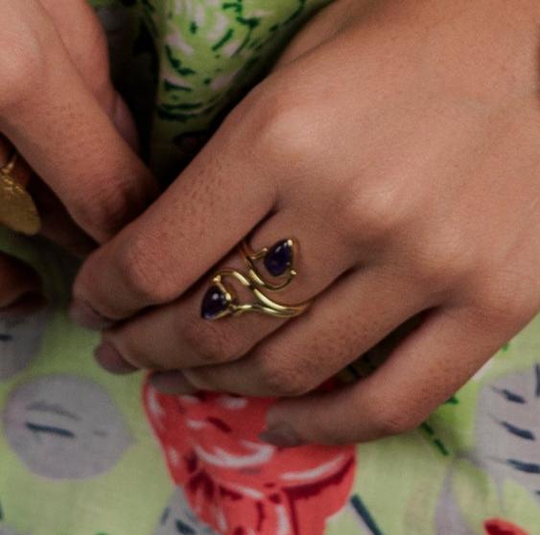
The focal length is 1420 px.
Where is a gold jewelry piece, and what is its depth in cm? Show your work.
Location: (254, 284)
Edge pixels: (200, 313), (293, 262)
Span in the image = √((293 − 200)² + (313 − 262)²) = 106 px
Actual span ≈ 2.3 cm
Depth = focal length × actual span ÷ span in the image = 1420 × 2.3 ÷ 106 = 30.8 cm
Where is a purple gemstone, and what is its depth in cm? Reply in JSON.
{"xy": [279, 258], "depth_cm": 30.9}
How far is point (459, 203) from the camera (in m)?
0.309
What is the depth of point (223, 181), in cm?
30.6
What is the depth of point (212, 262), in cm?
31.6
